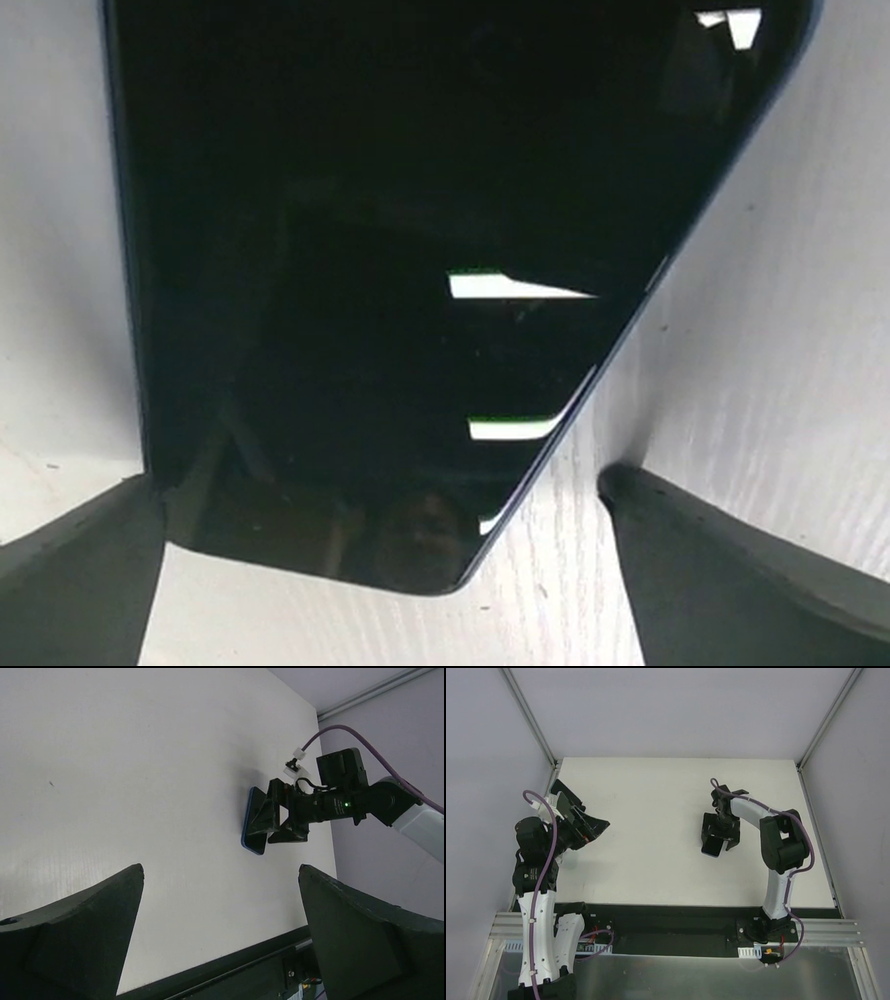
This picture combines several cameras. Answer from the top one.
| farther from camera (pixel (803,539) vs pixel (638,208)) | pixel (803,539) |
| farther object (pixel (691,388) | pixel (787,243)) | pixel (691,388) |
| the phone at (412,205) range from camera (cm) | 10.1 |
